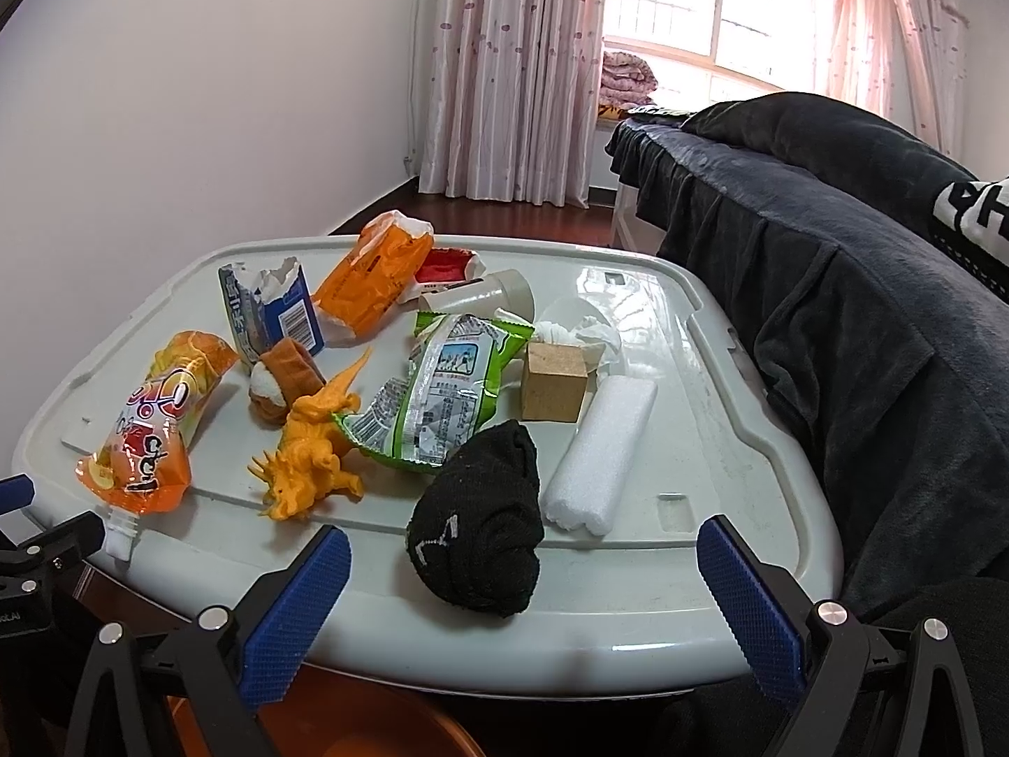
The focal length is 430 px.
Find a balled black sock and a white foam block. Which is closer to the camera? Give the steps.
Balled black sock: pixel (475, 529), depth ≈ 14.3 cm
White foam block: pixel (583, 491), depth ≈ 19.8 cm
Comparison: 14.3 < 19.8
Closer: balled black sock
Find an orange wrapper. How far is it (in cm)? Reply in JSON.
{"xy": [393, 245], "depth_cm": 32.0}
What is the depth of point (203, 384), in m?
0.214
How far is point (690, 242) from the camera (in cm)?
53.0
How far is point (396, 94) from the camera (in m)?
1.419
